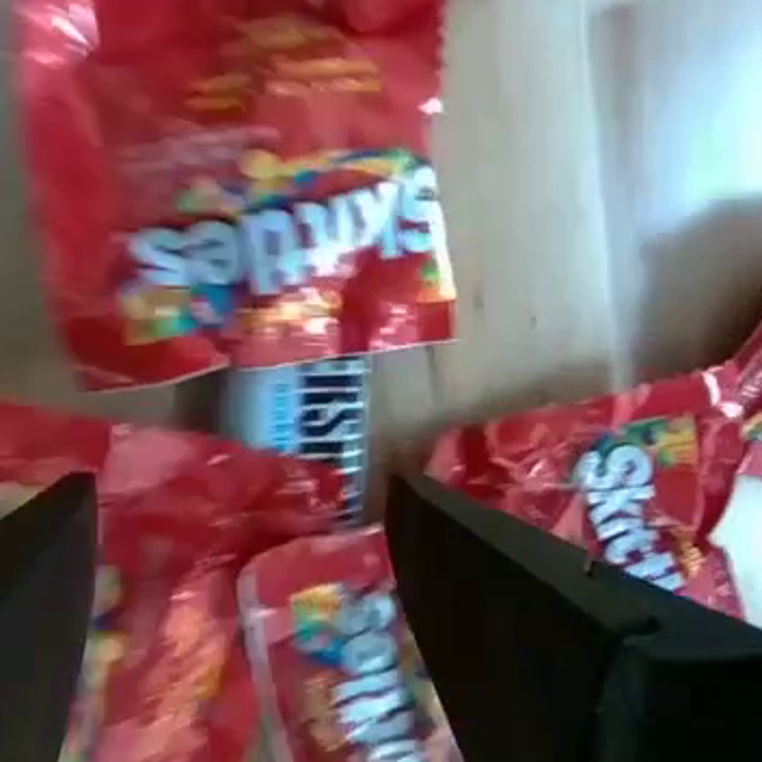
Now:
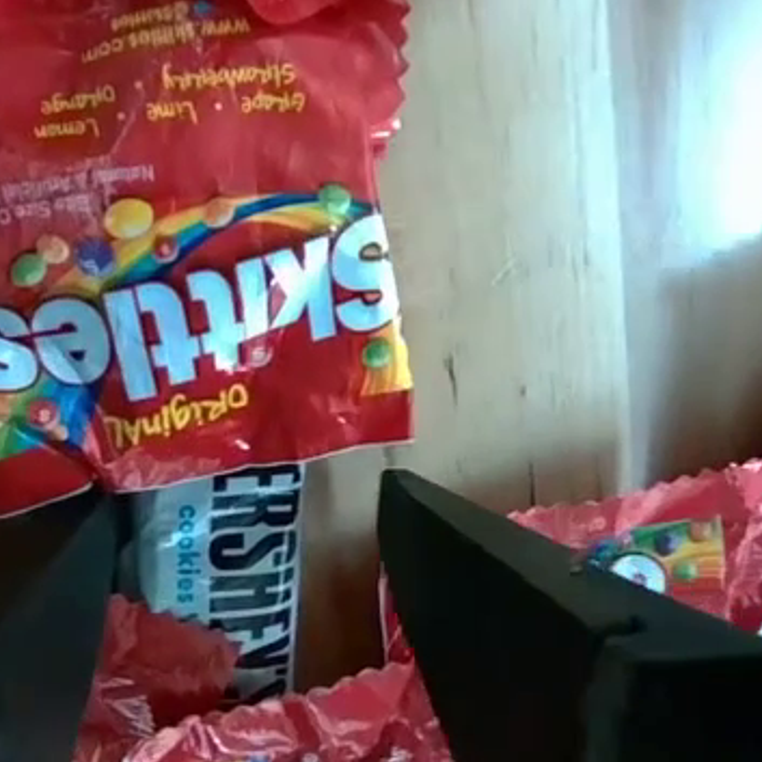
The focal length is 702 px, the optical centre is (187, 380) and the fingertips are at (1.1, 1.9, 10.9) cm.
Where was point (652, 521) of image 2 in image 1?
[640, 416]
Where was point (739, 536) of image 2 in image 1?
[706, 429]
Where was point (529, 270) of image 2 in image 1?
[535, 217]
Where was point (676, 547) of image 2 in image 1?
[659, 438]
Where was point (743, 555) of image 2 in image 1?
[710, 447]
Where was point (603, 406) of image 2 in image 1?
[594, 322]
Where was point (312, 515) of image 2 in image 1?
[379, 399]
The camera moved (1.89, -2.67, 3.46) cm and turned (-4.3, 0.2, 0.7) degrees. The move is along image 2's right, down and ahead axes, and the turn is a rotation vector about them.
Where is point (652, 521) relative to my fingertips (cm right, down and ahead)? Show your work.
Match in image 1: (640, 416)
Lens distortion: small
Corrected for the turn = (640, 416) rotated by (4.3, -0.2, -0.7) degrees = (636, 358)
Shift in y = 358 − 521 = -163 px
Pixels from centre = 358 − 380 = -22 px
Depth = (focal length × move down − pixels from centre × move ahead) ÷ shift = (702 × (-2.67) − (-22) × 3.46) ÷ (-163) = (-1874.34 − (-76.12)) ÷ (-163) = -1798.22 ÷ (-163) = 11.0 cm
Right of the camera = (x − centre x) × depth ÷ focal length = (652 − 187) × 11.0 ÷ 702 = 7.3 cm
Down from the camera = (y − centre y) × depth ÷ focal length = (521 − 380) × 11.0 ÷ 702 = 2.2 cm
Offset = (right, down, depth) − fingertips = (7.3, 2.2, 11.0) − (1.1, 1.9, 10.9) = (6.2, 0.3, 0.1) cm
Would the fingertips close on that exact spot? no
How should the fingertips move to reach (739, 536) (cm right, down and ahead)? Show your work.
Match in image 1: (706, 429)
Lens distortion: small
Corrected for the turn = (706, 429) rotated by (4.3, -0.2, -0.7) degrees = (701, 370)
Shift in y = 370 − 536 = -166 px
Pixels from centre = 370 − 380 = -10 px
Depth = (focal length × move down − pixels from centre × move ahead) ÷ shift = (702 × (-2.67) − (-10) × 3.46) ÷ (-166) = (-1874.34 − (-34.6)) ÷ (-166) = -1839.74 ÷ (-166) = 11.1 cm
Right of the camera = (x − centre x) × depth ÷ focal length = (739 − 187) × 11.1 ÷ 702 = 8.7 cm
Down from the camera = (y − centre y) × depth ÷ focal length = (536 − 380) × 11.1 ÷ 702 = 2.5 cm
Offset = (right, down, depth) − fingertips = (8.7, 2.5, 11.1) − (1.1, 1.9, 10.9) = (7.6, 0.6, 0.2) cm
Would the fingertips close on that exact spot? no
